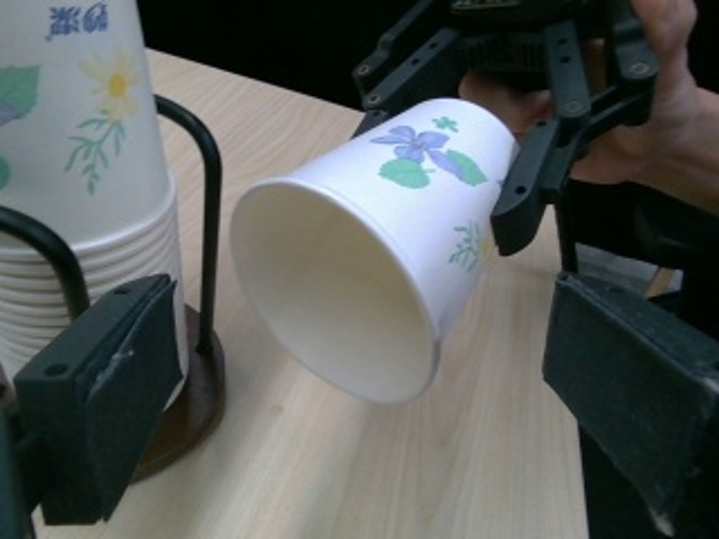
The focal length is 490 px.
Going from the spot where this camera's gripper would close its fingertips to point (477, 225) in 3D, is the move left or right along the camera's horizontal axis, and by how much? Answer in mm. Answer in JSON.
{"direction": "right", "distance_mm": 33}

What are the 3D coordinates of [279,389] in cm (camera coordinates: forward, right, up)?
(24.5, -4.1, -6.1)

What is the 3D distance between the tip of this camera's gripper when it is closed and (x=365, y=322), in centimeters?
2.1

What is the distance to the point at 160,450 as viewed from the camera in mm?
194

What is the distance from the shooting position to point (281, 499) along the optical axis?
0.203 meters

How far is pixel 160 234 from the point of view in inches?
6.10

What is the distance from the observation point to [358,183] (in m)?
0.117

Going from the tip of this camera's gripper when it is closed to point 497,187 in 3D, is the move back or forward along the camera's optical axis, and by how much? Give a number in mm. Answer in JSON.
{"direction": "forward", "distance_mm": 35}

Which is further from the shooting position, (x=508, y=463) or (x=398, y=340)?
(x=508, y=463)

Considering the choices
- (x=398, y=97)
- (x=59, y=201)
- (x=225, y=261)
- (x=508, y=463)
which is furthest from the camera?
(x=225, y=261)

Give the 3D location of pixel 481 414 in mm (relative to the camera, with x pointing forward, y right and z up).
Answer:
(265, 64, -77)

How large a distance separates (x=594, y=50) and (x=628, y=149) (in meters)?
0.084

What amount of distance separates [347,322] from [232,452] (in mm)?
114

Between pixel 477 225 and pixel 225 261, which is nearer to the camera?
pixel 477 225

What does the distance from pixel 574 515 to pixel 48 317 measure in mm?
234

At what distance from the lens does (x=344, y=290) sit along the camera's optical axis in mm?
132

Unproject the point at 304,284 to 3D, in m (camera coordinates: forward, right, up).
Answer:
(0.139, -0.016, -0.004)

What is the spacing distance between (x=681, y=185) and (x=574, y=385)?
0.835ft

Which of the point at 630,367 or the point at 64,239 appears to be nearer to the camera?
the point at 630,367

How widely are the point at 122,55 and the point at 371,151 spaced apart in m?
0.069

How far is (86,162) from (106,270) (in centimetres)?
3.4

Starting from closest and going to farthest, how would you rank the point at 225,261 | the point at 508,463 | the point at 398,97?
the point at 398,97 → the point at 508,463 → the point at 225,261

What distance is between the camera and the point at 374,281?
123mm

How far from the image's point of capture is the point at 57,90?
0.359 feet

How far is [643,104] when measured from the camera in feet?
0.545

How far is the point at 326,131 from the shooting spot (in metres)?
0.495

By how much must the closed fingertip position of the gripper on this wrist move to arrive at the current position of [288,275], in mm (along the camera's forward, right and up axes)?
(25, -19, 6)
